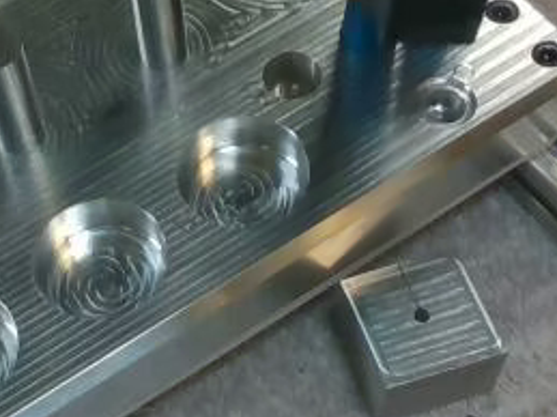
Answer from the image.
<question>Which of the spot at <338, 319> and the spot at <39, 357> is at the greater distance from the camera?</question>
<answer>the spot at <338, 319></answer>
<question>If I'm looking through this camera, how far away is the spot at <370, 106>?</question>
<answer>about 16 inches</answer>
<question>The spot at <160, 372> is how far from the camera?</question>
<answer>about 15 inches</answer>
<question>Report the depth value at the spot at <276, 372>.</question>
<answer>about 17 inches</answer>
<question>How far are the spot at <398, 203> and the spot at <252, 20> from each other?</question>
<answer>about 3 inches</answer>
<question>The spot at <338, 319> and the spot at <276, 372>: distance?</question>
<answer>about 1 inch</answer>
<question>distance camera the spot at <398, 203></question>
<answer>about 16 inches</answer>
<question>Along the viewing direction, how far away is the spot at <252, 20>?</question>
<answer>about 17 inches</answer>
